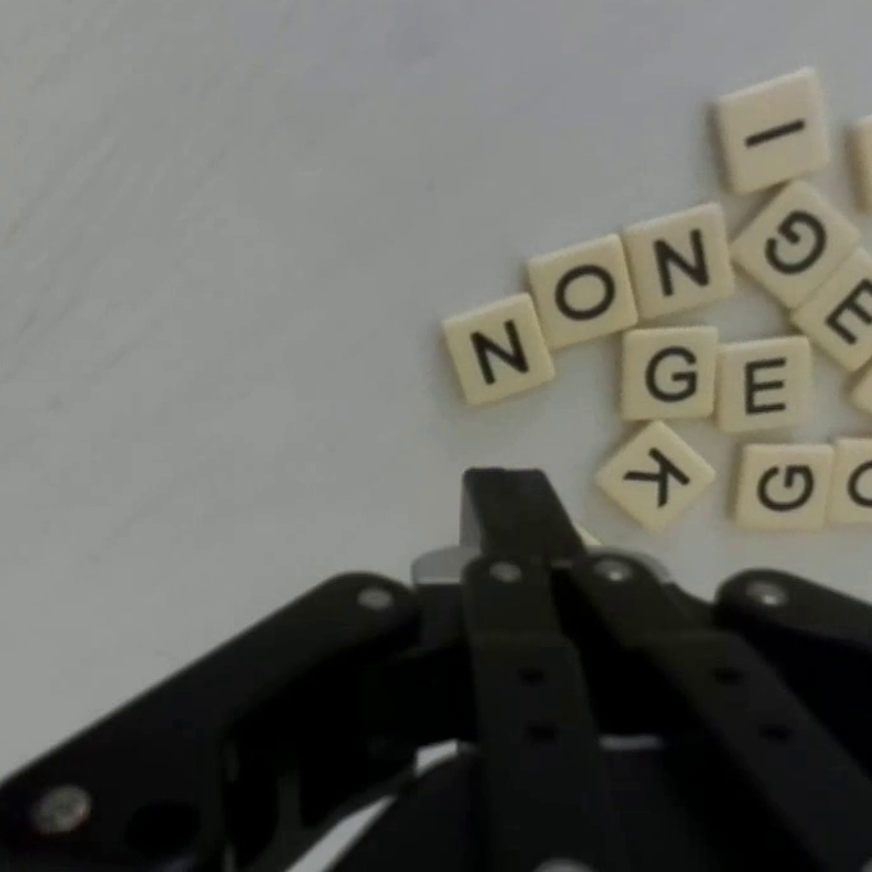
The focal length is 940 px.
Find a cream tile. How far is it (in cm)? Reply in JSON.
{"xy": [657, 473], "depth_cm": 19.9}
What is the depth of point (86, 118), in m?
0.183
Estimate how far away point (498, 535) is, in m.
0.142
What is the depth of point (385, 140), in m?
0.183
